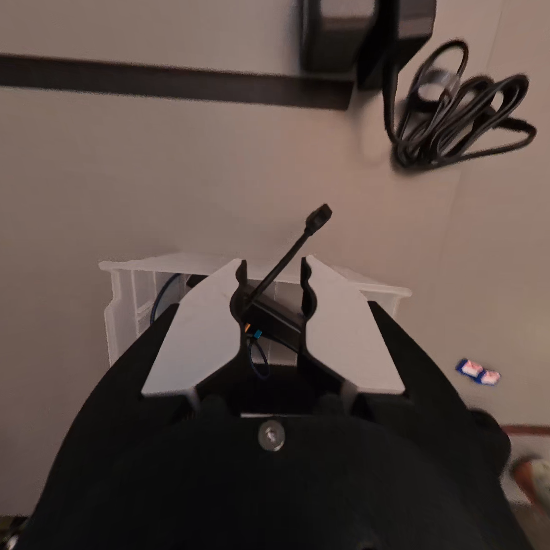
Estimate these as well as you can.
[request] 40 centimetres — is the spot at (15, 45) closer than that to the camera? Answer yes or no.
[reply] yes
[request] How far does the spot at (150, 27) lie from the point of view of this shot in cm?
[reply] 20.0 centimetres
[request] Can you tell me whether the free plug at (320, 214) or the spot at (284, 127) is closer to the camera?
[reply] the free plug at (320, 214)
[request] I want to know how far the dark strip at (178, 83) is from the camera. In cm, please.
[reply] 21.2 centimetres
